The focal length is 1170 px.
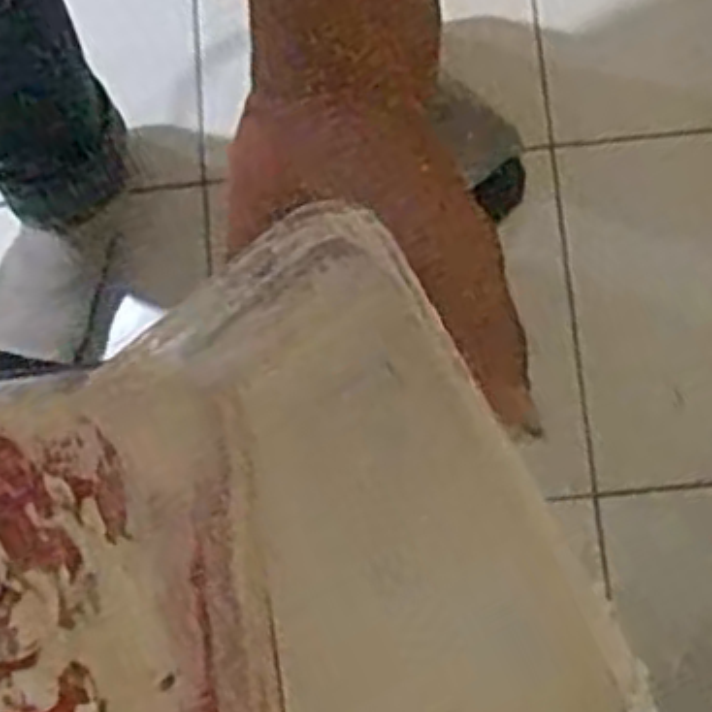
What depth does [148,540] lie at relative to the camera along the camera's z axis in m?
0.310

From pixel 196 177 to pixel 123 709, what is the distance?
79.2 centimetres

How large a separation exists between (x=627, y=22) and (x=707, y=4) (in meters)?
0.070

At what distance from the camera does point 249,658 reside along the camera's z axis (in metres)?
0.317

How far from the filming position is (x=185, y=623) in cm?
30.7

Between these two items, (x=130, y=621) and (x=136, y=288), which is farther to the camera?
(x=136, y=288)

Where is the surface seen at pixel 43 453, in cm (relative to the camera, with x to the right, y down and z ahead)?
(-7.9, 2.5, 29.9)

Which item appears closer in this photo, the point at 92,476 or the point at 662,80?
the point at 92,476

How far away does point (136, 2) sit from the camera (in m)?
1.065

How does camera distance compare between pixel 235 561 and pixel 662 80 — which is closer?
pixel 235 561

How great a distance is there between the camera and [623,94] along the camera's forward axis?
1.015m

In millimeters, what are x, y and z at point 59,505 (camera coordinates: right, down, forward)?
(-74, 37, 295)

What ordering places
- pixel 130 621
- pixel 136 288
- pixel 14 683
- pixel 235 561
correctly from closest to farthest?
pixel 14 683 → pixel 130 621 → pixel 235 561 → pixel 136 288

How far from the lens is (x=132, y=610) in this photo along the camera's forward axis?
0.297 m

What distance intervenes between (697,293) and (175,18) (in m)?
0.519

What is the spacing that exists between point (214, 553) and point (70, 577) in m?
0.047

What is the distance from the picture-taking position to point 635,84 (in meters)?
1.015

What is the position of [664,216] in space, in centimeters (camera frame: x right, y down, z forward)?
(26.2, -11.8, 99.0)

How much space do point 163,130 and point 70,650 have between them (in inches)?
31.57

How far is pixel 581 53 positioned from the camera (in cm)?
102.1

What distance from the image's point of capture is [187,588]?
31.3 cm

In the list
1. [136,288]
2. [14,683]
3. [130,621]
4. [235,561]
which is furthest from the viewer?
[136,288]

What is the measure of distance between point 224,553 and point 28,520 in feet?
0.199
